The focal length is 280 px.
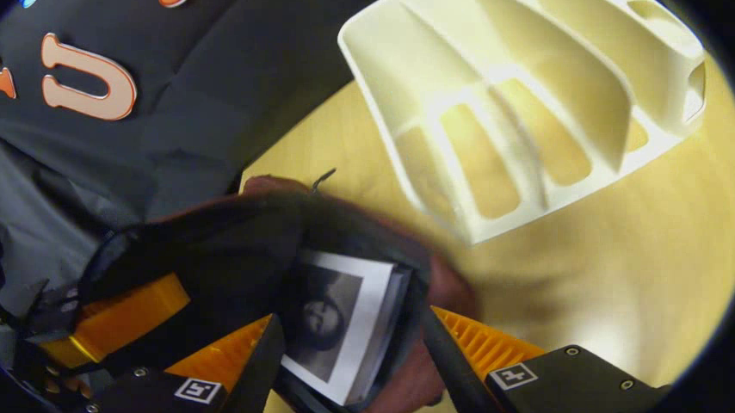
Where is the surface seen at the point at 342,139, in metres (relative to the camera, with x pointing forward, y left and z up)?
(0.473, 0.042, 0.133)

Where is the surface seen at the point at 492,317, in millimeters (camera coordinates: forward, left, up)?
(216, -116, -114)

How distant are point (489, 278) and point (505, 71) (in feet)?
0.92

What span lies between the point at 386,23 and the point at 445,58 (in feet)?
0.28

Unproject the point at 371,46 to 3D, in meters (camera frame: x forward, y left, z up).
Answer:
(0.253, -0.009, 0.195)

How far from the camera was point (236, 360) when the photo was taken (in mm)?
90

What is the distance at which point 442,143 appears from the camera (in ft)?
1.05

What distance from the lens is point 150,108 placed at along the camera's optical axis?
42.5 cm

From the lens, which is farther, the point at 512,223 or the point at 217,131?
the point at 217,131

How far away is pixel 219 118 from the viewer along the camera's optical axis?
1.675 feet

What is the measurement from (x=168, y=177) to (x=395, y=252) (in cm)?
72.8

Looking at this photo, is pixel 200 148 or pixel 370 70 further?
pixel 200 148

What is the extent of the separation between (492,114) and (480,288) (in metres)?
0.22

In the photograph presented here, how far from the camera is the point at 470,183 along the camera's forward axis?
0.931 feet

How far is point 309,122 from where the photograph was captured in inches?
22.52

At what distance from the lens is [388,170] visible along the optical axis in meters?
0.38

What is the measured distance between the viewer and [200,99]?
444mm

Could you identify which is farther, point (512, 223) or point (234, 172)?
point (234, 172)

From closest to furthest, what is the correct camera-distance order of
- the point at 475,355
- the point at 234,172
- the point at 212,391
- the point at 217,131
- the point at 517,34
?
the point at 212,391
the point at 475,355
the point at 517,34
the point at 217,131
the point at 234,172

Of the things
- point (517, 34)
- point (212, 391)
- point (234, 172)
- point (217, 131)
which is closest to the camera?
point (212, 391)

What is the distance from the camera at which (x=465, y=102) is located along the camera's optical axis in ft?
1.04

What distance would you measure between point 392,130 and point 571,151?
0.19m

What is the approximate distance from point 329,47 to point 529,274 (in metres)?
0.48
